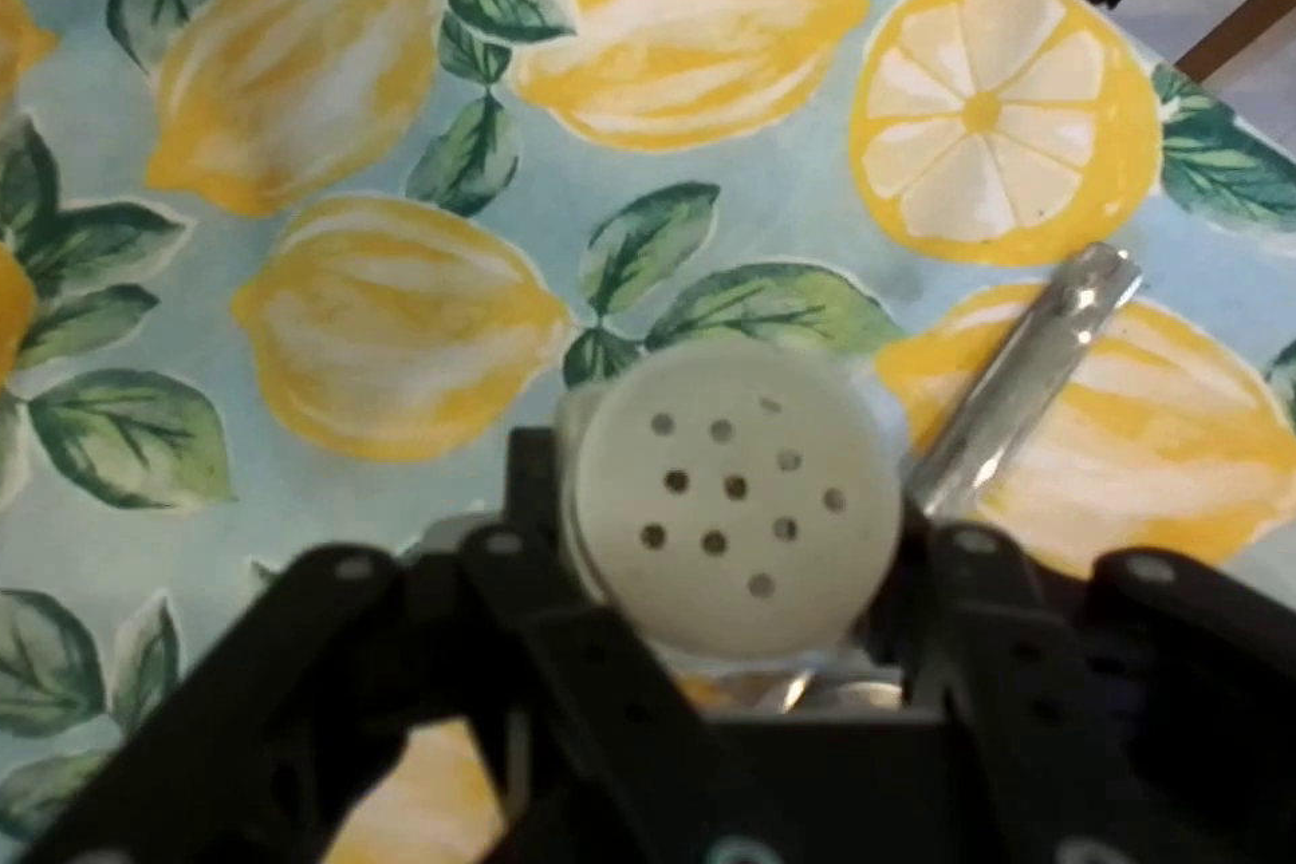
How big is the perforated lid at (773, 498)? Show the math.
Real size ≈ 4.0 cm
Opposite edges: (567, 498), (901, 498)
Size in the image = 901 - 567 = 334 px
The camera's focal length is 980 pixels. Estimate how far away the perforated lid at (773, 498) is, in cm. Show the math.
Depth = focal length * real size / size in the image = 980 * 4.0 / 334 = 11.7 cm
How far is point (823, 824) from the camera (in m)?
0.083
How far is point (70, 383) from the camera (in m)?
0.253
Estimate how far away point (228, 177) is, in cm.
26.0
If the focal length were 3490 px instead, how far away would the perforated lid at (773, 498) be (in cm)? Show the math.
Depth = focal length * real size / size in the image = 3490 * 4.0 / 334 = 41.8 cm
